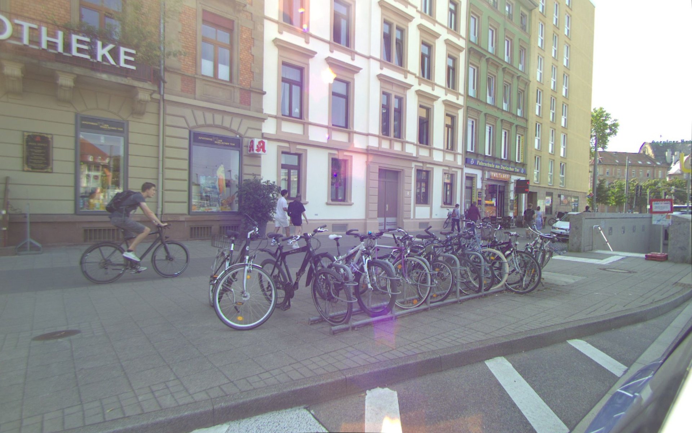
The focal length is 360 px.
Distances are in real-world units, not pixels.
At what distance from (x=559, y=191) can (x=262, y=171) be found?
3008cm

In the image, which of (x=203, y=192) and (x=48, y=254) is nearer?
(x=48, y=254)

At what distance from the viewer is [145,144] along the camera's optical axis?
36.6ft

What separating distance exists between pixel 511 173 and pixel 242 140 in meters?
20.9

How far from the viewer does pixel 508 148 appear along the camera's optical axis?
2687cm

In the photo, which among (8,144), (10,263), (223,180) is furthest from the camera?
(223,180)

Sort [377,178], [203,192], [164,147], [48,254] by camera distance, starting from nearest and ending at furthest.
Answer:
[48,254] → [164,147] → [203,192] → [377,178]

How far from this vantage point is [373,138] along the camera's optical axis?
1735 cm

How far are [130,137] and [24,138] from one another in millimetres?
2438

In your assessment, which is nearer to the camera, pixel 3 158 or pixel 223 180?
pixel 3 158

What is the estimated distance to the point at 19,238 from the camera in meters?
9.36

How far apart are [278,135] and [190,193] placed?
3.87 meters

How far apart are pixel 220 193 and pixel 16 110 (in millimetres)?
5914

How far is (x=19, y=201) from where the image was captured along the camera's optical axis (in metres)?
9.32

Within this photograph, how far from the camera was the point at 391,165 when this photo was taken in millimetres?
18251

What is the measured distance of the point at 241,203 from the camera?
12363 mm

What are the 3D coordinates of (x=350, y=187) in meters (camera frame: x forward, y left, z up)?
(16.68, -0.42, 1.12)

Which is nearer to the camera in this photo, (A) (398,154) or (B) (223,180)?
(B) (223,180)

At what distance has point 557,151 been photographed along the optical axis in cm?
3218

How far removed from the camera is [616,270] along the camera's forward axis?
8.41 m

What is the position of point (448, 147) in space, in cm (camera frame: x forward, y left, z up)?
(2139, -638, 370)

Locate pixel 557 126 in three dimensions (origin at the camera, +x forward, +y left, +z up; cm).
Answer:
(3211, -1936, 742)

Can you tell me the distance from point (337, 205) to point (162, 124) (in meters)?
7.77
